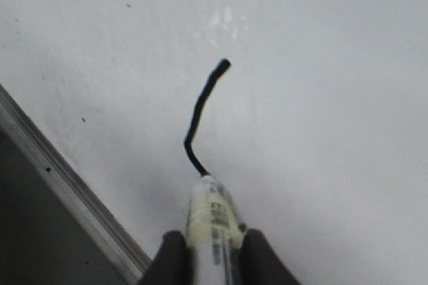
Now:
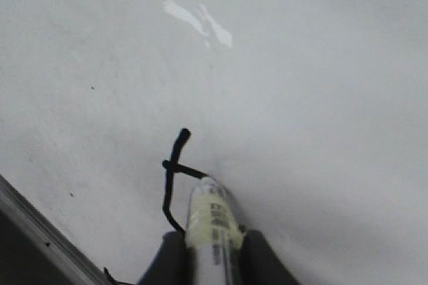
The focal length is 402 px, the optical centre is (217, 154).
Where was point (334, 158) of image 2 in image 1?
[387, 104]
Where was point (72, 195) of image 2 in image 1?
[83, 119]
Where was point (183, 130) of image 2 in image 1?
[223, 60]
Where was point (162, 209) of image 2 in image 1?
[183, 143]
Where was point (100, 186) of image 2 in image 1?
[117, 113]
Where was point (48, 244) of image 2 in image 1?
[48, 169]
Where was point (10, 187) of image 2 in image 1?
[15, 106]
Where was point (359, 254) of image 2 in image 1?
[394, 208]
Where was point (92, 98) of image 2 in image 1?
[126, 16]
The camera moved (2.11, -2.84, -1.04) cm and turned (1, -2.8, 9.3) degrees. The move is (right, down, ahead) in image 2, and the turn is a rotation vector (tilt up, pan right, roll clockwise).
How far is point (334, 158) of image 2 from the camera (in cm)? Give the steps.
Same point in image 1: (387, 104)
Lens distortion: small
Without the rotation = (387, 104) rotated by (-1, 2.8, -9.3) degrees = (400, 81)
Shift in y = 81 - 158 = -77 px
Pixels from centre = 81 - 154 = -73 px
Depth = (focal length × move down - pixels from centre × move ahead) / shift = (402 × (-2.84) - (-73) × (-1.04)) / (-77) = (-1141.68 - 75.92) / (-77) = -1217.6 / (-77) = 15.8 cm
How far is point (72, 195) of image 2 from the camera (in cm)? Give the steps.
Same point in image 1: (83, 119)
Lens distortion: small
Without the rotation = (83, 119) rotated by (-1, 2.8, -9.3) degrees = (101, 147)
Shift in y = 147 - 195 = -48 px
Pixels from centre = 147 - 154 = -7 px
Depth = (focal length × move down - pixels from centre × move ahead) / shift = (402 × (-2.84) - (-7) × (-1.04)) / (-48) = (-1141.68 - 7.28) / (-48) = -1148.96 / (-48) = 23.9 cm
